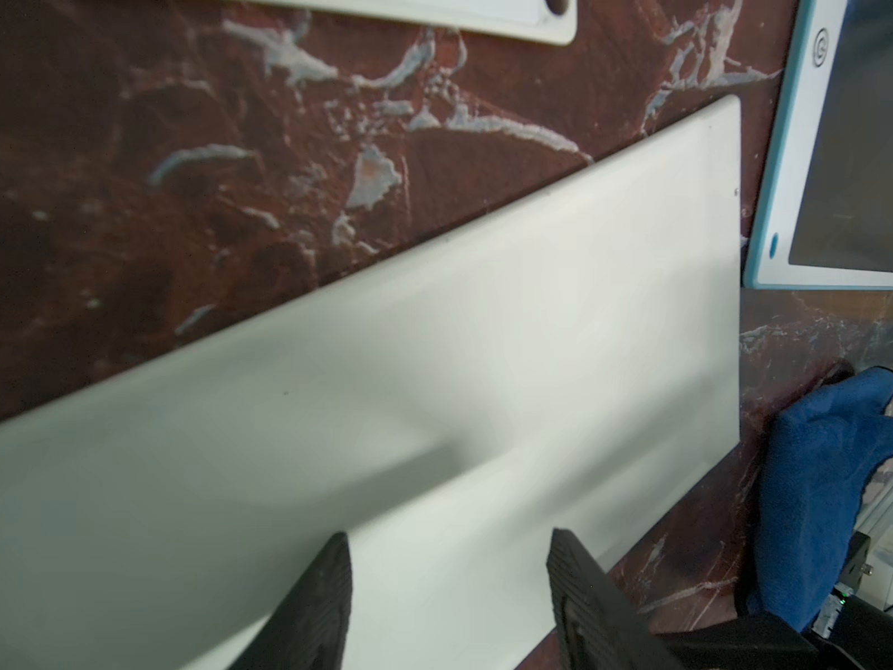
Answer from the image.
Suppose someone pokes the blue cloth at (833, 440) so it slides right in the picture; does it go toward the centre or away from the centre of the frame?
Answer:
Away from the centre.
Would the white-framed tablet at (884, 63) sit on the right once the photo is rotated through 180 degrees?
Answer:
No.
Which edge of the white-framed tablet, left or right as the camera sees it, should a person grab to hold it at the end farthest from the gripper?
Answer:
Right.
